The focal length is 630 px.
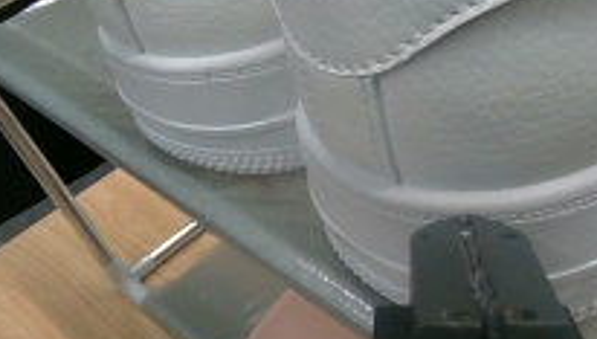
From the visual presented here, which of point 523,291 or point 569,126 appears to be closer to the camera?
point 523,291

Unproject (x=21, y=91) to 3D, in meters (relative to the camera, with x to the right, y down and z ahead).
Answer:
(-0.094, -0.026, 0.243)

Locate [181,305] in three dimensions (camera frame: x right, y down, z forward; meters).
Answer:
(-0.070, 0.084, 0.396)

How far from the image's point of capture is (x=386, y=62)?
97mm

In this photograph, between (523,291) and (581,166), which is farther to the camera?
(581,166)

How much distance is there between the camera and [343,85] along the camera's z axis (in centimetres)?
10.5

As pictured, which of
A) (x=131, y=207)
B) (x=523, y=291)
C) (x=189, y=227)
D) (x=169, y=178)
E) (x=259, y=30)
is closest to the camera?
(x=523, y=291)

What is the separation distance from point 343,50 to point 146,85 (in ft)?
0.240

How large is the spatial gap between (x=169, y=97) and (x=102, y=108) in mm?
62

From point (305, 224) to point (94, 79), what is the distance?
0.119 m

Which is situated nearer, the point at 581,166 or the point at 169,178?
the point at 581,166

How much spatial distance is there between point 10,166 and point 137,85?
1163 mm

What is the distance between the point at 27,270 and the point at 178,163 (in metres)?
0.333

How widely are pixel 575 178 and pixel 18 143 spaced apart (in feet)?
1.001

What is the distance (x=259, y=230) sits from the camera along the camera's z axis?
15.4cm

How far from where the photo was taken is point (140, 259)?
1.408ft

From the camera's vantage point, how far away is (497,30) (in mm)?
90

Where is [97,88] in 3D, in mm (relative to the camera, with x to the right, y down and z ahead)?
(-66, -26, 230)

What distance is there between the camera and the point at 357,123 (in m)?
0.109

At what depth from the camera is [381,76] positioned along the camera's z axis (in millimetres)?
100

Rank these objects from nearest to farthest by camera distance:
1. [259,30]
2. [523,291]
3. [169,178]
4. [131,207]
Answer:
[523,291]
[259,30]
[169,178]
[131,207]

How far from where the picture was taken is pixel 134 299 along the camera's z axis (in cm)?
41.0

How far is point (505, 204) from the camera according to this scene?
0.295ft
